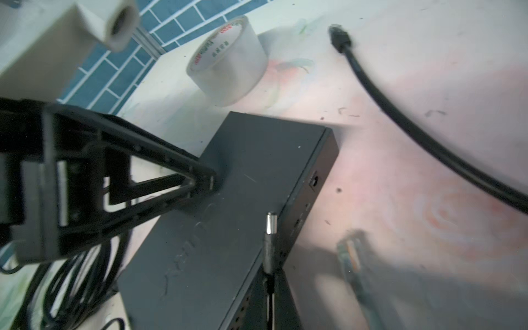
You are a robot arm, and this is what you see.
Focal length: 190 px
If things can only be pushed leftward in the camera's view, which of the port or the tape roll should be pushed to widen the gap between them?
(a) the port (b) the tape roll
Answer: (b) the tape roll
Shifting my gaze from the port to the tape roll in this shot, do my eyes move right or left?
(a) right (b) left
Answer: (b) left
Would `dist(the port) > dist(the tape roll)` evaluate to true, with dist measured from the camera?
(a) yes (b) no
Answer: (b) no
